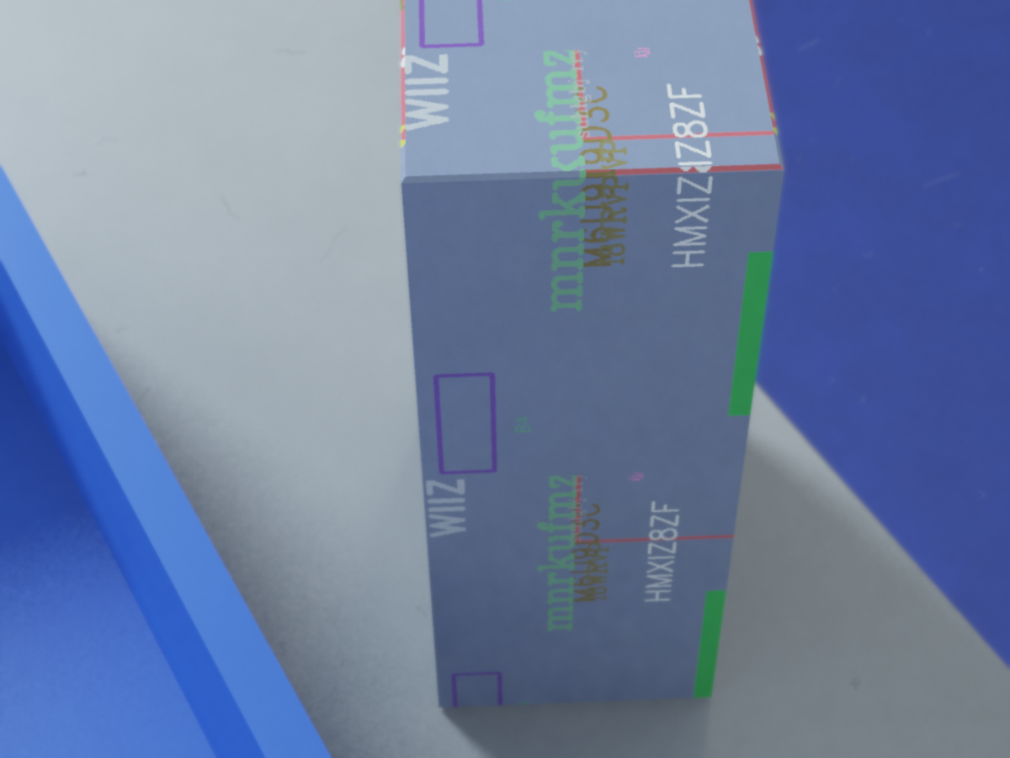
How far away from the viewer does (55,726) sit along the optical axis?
0.444 m

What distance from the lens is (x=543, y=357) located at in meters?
0.354

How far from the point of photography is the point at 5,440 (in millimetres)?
498

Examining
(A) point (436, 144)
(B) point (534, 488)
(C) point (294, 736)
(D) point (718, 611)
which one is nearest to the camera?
(A) point (436, 144)

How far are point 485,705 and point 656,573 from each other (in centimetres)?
6.4

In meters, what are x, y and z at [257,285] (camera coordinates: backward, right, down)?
(-0.537, -0.069, -0.026)

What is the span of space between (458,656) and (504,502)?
0.192ft

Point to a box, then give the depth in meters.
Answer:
(583, 333), 0.349 meters

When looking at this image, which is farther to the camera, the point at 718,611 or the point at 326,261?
the point at 326,261

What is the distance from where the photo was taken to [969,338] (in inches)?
58.56

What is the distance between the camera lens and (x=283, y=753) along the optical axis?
14.07 inches

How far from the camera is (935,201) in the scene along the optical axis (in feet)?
5.199

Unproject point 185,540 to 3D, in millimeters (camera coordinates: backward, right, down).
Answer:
(-389, -65, 33)

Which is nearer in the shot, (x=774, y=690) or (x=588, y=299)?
(x=588, y=299)

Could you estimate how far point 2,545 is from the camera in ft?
1.564

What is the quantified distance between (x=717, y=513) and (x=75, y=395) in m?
0.140

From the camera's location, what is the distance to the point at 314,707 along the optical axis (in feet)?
1.475

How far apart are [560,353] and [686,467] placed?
0.044 meters
